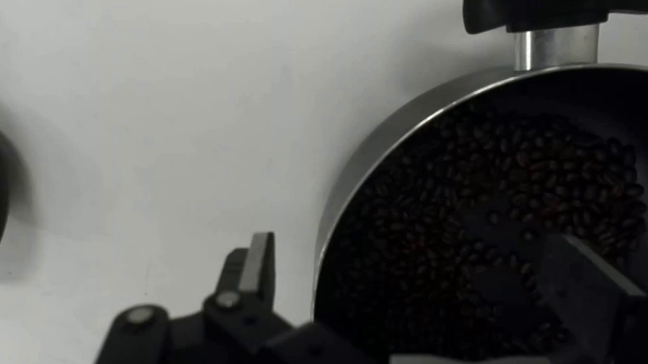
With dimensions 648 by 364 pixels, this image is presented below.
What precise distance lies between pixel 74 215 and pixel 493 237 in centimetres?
29.6

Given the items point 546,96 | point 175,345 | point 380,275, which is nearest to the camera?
point 175,345

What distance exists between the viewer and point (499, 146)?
0.323 metres

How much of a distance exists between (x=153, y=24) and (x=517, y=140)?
0.811 ft

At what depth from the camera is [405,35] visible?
0.315m

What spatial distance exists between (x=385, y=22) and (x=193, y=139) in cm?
14.8

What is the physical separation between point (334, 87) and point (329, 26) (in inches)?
1.49

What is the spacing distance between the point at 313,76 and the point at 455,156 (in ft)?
0.353

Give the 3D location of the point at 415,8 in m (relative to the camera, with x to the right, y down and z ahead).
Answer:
(0.057, -0.108, 0.311)

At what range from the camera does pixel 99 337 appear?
0.370m

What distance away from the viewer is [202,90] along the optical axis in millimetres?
325

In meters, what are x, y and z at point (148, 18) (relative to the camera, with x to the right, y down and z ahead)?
(-0.113, -0.105, 0.314)

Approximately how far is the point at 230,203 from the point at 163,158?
5.5 cm

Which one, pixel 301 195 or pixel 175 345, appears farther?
pixel 301 195

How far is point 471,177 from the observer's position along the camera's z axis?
328 millimetres

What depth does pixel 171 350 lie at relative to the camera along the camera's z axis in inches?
3.98

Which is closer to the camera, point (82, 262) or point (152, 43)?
point (152, 43)

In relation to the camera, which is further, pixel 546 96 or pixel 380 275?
pixel 380 275

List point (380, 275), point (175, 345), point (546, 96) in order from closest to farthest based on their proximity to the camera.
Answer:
point (175, 345) < point (546, 96) < point (380, 275)

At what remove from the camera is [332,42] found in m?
0.316

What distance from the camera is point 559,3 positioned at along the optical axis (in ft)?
0.684

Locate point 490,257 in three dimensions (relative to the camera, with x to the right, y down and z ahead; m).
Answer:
(0.116, 0.053, 0.343)

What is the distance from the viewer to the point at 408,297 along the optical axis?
0.350m
